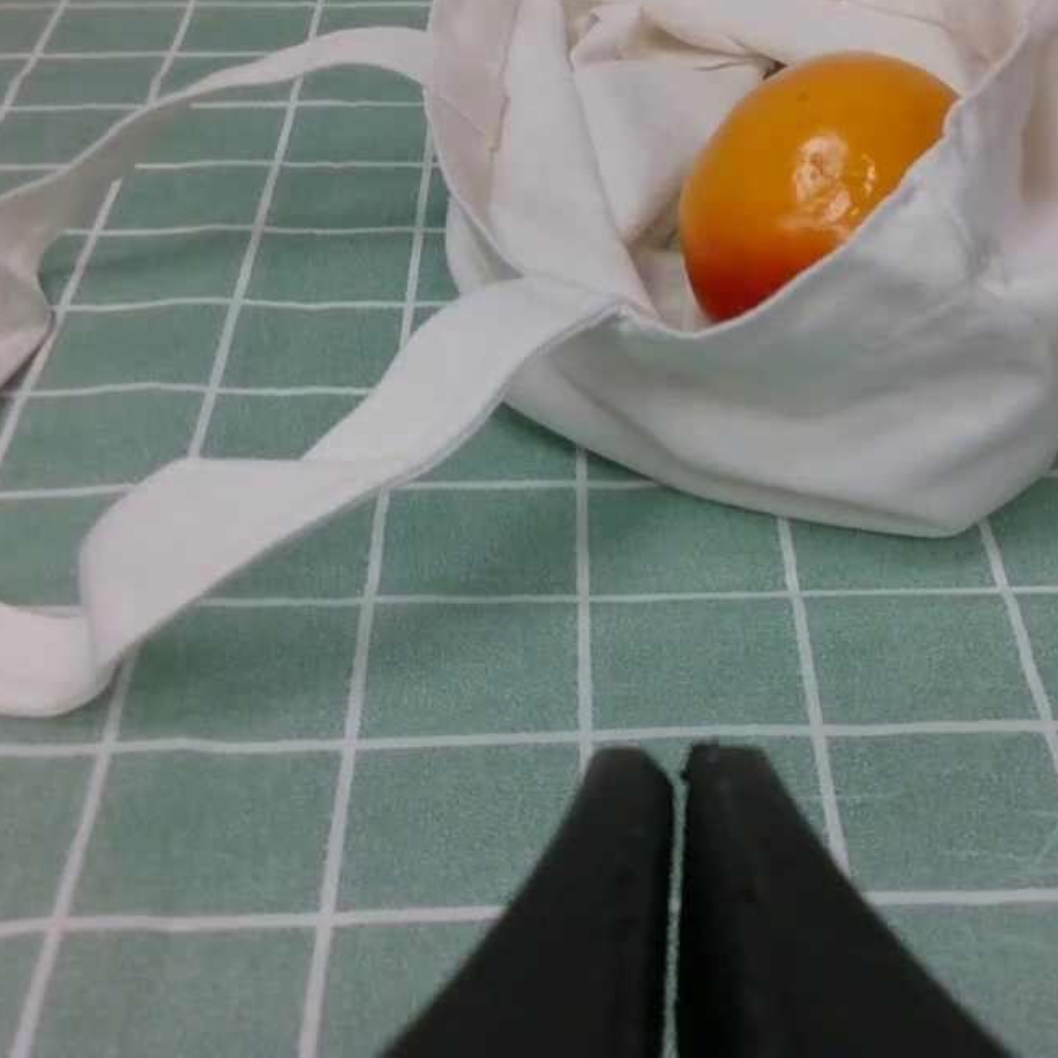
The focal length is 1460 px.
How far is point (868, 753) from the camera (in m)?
0.29
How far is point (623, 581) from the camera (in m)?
0.33
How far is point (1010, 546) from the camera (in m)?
0.34
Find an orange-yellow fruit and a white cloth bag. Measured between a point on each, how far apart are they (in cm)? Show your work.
Orange-yellow fruit: pixel (817, 143), depth ≈ 33.4 cm
White cloth bag: pixel (868, 406), depth ≈ 30.0 cm
Difference across the image ≈ 6.2 cm
Depth difference = 33.4 − 30.0 = 3.4 cm
Distance = √(difference across the image² + depth difference²) = √(6.2² + 3.4²) = 7.1 cm
